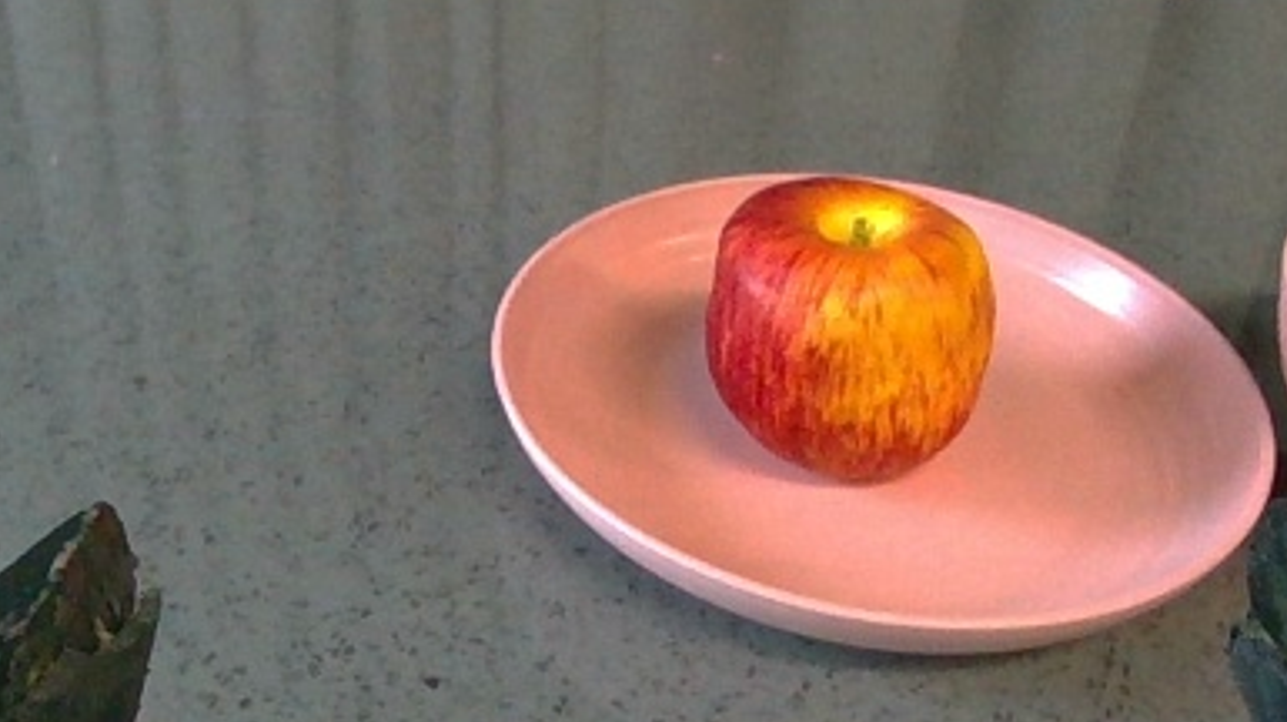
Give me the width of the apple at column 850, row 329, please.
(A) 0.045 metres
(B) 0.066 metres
B
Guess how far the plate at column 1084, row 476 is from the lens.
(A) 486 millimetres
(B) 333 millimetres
B
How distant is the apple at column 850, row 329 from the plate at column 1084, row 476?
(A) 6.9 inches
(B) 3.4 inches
B
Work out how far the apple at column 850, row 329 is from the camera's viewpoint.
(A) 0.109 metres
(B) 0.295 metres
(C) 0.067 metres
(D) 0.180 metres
B
